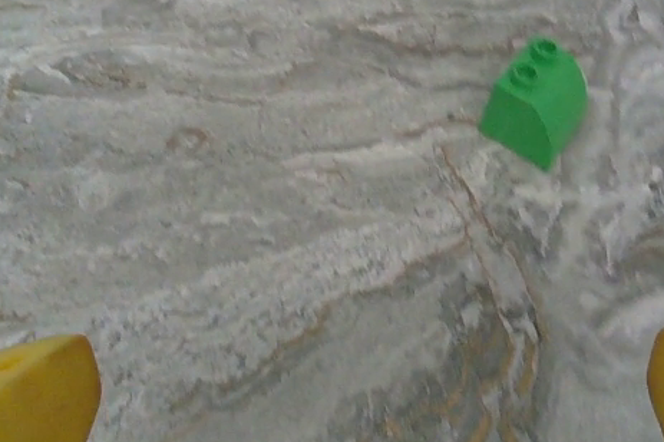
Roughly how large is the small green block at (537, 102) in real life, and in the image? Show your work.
Actual size ≈ 4.2 cm
Opposite edges: (510, 149), (568, 51)
Size in pixels = √((568 − 510)² + (149 − 51)²) = 114 px
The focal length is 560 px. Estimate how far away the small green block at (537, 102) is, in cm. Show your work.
Depth = focal length × actual size ÷ size in pixels = 560 × 4.2 ÷ 114 = 20.6 cm
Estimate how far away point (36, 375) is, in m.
0.078
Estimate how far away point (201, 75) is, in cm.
22.9
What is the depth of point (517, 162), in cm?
21.4
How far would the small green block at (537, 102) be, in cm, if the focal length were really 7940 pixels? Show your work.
Depth = focal length × actual size ÷ size in pixels = 7940 × 4.2 ÷ 114 = 292.5 cm
